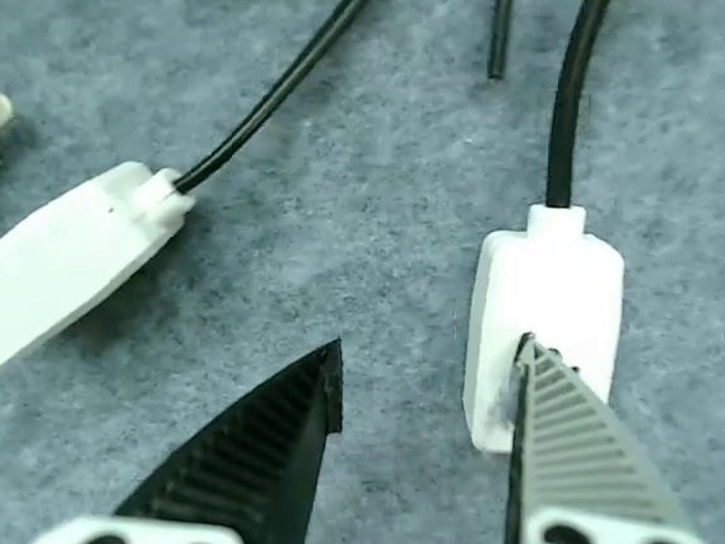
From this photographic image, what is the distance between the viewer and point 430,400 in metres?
0.15

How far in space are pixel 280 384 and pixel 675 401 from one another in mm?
101

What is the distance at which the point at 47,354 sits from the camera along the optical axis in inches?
5.89

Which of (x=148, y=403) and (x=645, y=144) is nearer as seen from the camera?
(x=645, y=144)

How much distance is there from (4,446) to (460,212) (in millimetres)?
138

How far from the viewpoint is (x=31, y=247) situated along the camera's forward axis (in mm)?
112

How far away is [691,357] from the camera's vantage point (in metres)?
0.14

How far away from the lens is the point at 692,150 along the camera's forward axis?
0.408 feet

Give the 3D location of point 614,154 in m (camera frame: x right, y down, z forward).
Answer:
(0.055, -0.026, 0.126)

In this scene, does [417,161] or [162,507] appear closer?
[162,507]

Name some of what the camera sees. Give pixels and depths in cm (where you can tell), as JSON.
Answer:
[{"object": "white socket block", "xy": [547, 292], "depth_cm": 11.7}, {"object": "cord", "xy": [568, 87]}]

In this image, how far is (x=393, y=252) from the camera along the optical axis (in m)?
0.14

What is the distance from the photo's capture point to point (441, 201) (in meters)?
0.13

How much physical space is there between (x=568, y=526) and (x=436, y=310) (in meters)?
0.07

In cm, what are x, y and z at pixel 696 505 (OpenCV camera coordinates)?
(9.1, 6.3, 15.5)

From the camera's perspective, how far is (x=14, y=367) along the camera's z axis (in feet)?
0.50

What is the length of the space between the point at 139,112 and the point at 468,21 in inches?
2.87

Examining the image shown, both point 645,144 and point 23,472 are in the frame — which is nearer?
point 645,144
